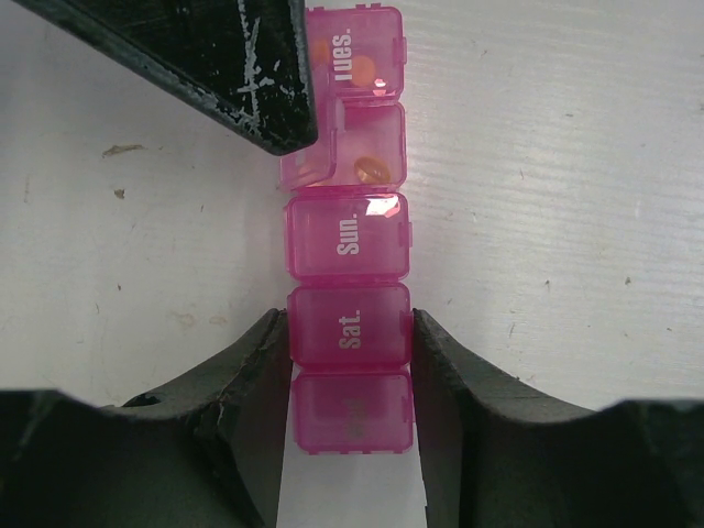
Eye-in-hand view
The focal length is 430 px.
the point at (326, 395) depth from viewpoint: 139 millimetres
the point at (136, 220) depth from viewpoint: 161 millimetres
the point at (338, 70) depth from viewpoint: 132 millimetres
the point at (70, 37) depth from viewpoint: 158 millimetres
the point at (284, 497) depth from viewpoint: 165 millimetres
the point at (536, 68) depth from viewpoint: 153 millimetres
